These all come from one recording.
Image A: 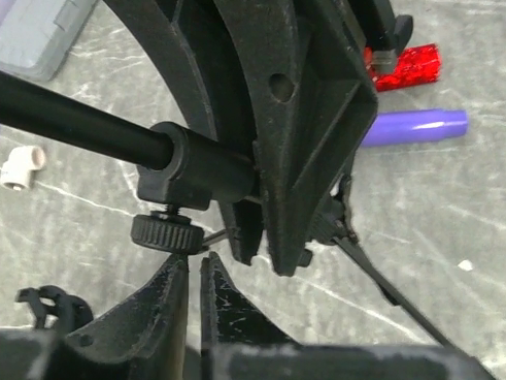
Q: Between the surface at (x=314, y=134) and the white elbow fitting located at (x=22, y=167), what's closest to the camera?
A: surface at (x=314, y=134)
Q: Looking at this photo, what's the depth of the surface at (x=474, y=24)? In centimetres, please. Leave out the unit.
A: 50.9
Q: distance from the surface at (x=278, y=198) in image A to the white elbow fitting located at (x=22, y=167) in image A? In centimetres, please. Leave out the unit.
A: 52.9
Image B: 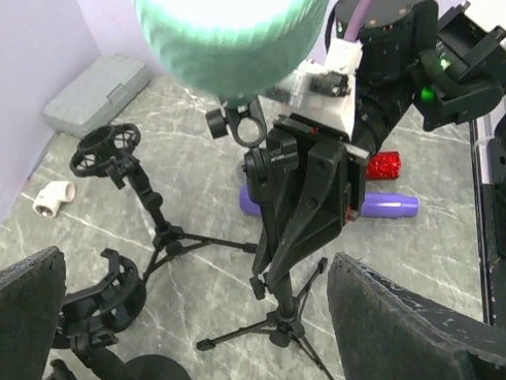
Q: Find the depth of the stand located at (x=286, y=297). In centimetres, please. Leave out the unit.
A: 42.0
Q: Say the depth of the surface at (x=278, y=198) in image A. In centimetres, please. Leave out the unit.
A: 15.9
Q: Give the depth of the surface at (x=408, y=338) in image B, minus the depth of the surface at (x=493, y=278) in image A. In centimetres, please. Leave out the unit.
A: -32.5
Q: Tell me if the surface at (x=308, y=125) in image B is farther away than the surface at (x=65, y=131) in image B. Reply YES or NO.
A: NO
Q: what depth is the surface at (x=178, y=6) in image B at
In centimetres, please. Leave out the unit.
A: 7.5
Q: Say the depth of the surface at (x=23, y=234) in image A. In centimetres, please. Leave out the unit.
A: 57.4
